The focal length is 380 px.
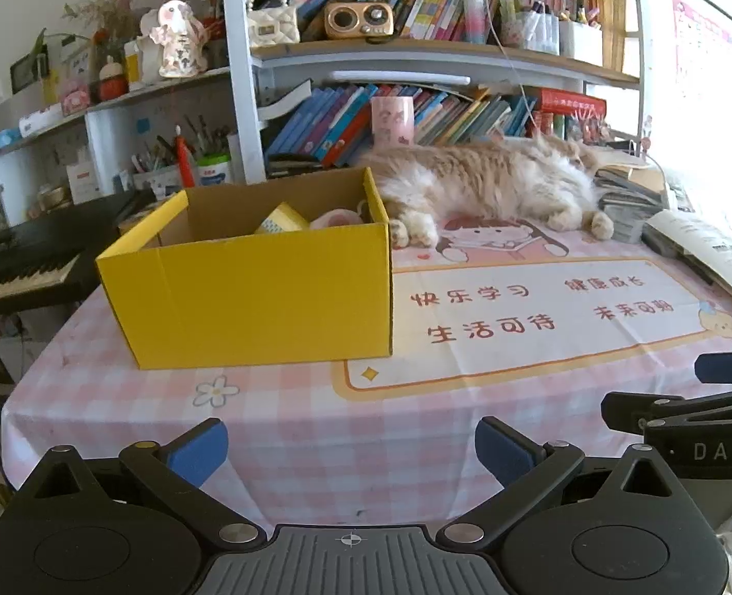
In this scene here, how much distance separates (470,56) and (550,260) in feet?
1.760

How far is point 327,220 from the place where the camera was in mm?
405

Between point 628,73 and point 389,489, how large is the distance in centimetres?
106.6

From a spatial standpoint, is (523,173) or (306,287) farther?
(523,173)

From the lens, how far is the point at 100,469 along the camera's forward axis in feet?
0.243

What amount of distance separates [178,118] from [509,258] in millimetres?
924

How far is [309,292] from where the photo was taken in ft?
0.920

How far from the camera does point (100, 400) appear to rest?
0.276 meters

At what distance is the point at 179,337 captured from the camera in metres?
0.293

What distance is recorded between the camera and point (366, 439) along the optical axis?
0.901 feet

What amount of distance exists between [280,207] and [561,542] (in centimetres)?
40.4

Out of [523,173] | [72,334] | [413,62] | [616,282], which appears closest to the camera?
[72,334]

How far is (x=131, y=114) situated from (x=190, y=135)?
0.739 feet

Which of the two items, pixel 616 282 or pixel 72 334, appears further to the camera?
pixel 616 282

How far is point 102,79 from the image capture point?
0.615 meters

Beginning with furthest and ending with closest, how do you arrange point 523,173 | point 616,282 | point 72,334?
point 523,173
point 616,282
point 72,334

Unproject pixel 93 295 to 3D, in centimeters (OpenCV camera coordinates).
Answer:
(-39.0, -1.1, 45.2)

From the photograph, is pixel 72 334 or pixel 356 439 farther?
pixel 72 334

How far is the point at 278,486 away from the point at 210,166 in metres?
0.722

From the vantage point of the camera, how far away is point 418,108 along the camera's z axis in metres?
0.769

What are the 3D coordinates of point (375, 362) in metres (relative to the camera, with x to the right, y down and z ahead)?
(0.008, 0.054, 0.314)

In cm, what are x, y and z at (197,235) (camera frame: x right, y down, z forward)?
(-21.5, -8.3, 45.8)

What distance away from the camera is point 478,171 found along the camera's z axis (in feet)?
1.946
